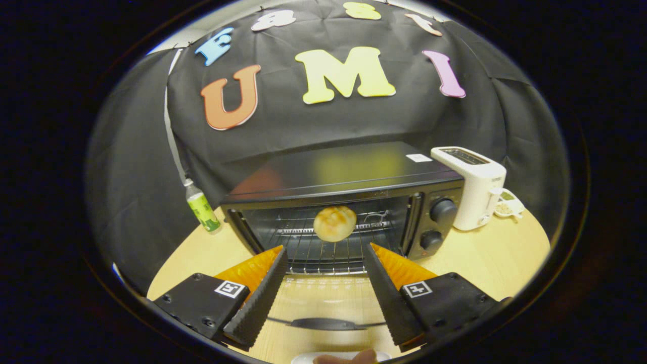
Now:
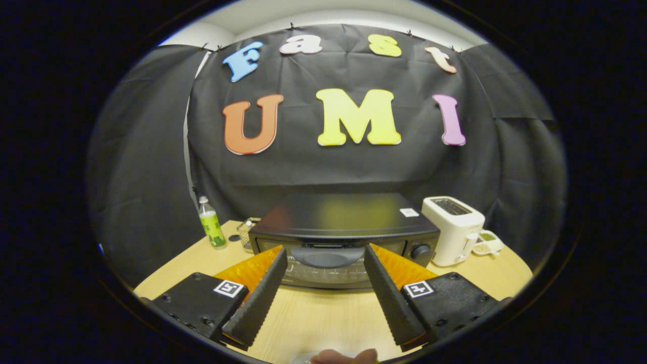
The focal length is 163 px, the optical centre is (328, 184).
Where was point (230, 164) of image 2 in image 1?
[215, 142]
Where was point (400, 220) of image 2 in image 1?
[410, 167]
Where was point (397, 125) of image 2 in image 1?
[389, 77]
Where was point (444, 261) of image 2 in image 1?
[466, 224]
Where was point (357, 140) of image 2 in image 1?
[346, 94]
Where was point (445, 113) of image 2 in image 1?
[438, 67]
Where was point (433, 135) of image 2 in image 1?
[430, 87]
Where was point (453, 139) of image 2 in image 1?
[452, 91]
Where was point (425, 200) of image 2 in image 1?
[433, 150]
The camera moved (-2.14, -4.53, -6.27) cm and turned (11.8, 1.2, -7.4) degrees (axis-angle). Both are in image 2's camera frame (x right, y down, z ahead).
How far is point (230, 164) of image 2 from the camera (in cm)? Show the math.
Same point in image 1: (215, 142)
Lens distortion: too large to triangulate
Estimated depth ≈ 62.7 cm
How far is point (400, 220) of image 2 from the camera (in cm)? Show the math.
Same point in image 1: (410, 167)
Lens distortion: too large to triangulate
Estimated depth ≈ 25.8 cm
